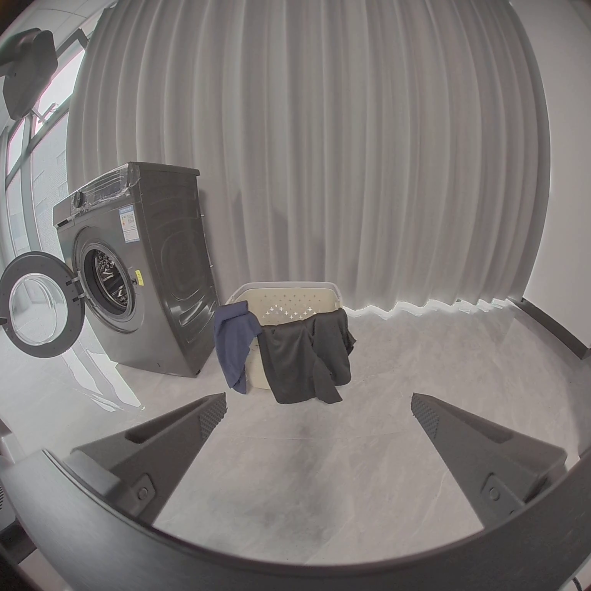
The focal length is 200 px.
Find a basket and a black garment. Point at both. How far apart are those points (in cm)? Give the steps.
Basket: at (276, 302), depth ≈ 81.3 cm
Black garment: at (304, 354), depth ≈ 56.5 cm
Offset across the image ≈ 18.9 cm
Depth offset = 81.3 - 56.5 = 24.8 cm
Total distance = √(offset across the image² + depth offset²) = √(18.9² + 24.8²) = 31.2 cm
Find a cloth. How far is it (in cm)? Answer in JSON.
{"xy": [237, 327], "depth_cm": 53.4}
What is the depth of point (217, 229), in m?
0.988
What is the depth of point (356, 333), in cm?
105.8
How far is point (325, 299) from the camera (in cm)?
79.2
